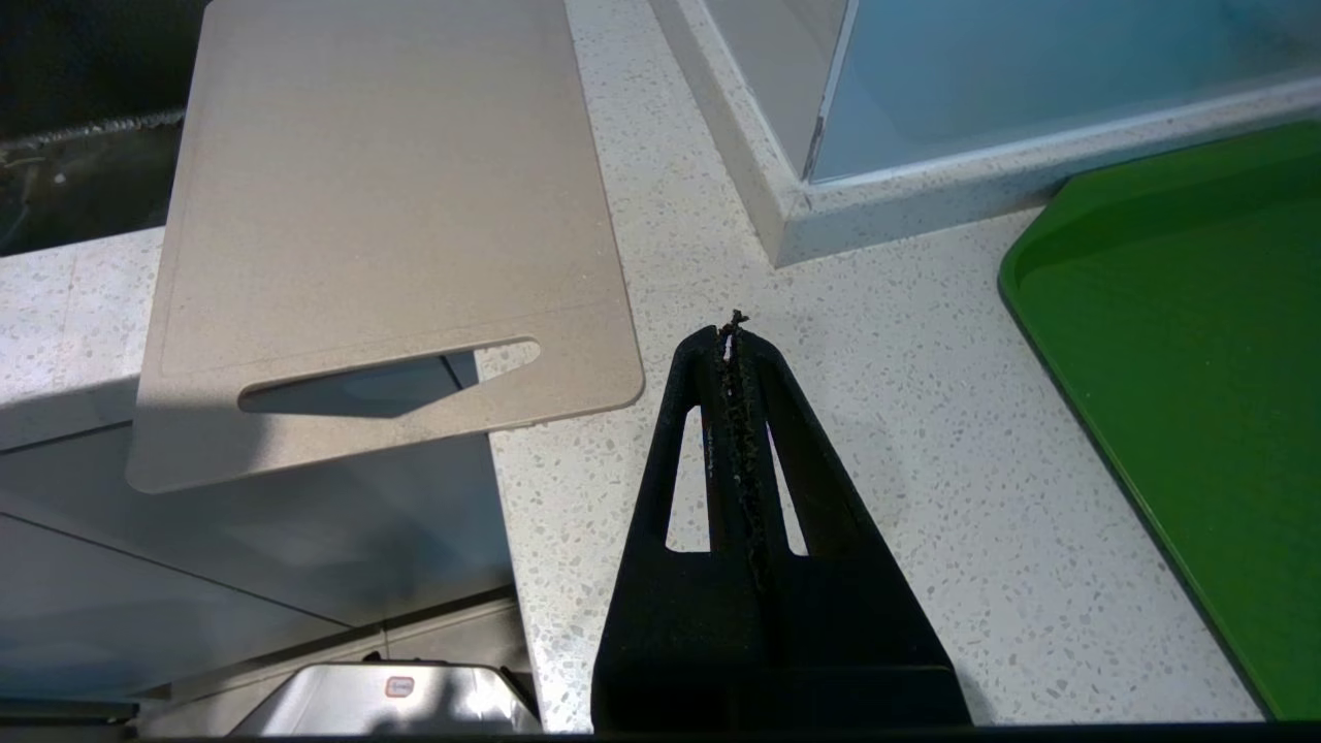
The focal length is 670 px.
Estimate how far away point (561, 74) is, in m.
0.435
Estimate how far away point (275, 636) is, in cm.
89.2
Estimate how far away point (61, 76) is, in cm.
67.7
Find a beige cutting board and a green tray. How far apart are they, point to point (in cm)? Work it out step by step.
Beige cutting board: at (387, 230), depth ≈ 37.5 cm
Green tray: at (1162, 266), depth ≈ 37.2 cm
Gap across the image ≈ 43.9 cm
Depth gap = 37.5 - 37.2 = 0.3 cm
Total distance = √(gap across the image² + depth gap²) = √(43.9² + 0.3²) = 43.9 cm
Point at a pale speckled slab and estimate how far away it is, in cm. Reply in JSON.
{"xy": [1080, 646], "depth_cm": 27.3}
